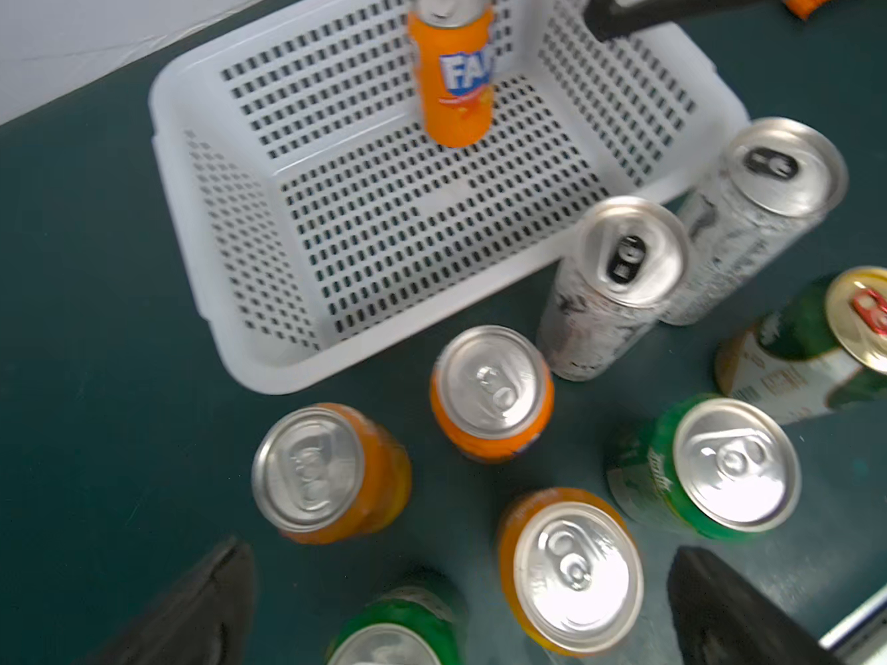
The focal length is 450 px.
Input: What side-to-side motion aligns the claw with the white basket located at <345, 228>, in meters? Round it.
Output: Roughly 0.10 meters left.
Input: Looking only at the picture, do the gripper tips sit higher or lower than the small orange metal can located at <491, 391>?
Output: In the picture, the gripper tips appear lower than the small orange metal can located at <491, 391>.
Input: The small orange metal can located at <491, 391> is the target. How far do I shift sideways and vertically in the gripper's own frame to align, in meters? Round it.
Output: Go 0.02 meters right and 0.04 meters down.
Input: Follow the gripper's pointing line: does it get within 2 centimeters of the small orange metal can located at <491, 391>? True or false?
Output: false
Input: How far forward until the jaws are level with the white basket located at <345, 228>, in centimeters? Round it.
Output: 32 centimeters or so.
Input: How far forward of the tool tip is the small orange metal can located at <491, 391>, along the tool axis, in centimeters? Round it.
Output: Around 12 centimeters forward.
